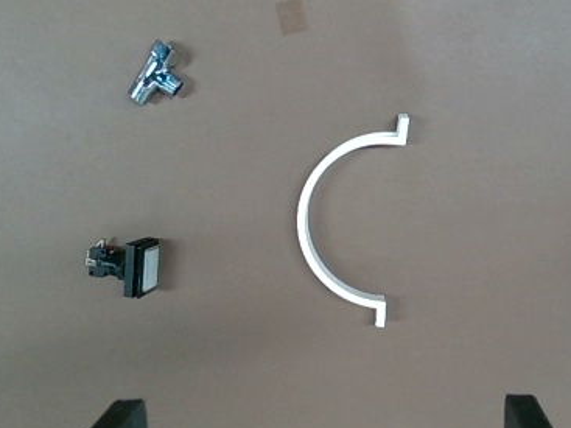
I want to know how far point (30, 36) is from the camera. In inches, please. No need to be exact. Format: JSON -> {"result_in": 23}
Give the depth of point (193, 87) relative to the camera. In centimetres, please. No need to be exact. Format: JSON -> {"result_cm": 56}
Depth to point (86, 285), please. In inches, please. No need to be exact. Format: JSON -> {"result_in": 24}
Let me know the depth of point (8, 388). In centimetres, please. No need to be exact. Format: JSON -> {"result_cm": 63}
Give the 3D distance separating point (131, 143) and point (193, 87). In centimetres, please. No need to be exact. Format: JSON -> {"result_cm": 8}
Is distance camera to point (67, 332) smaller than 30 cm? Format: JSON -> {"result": false}
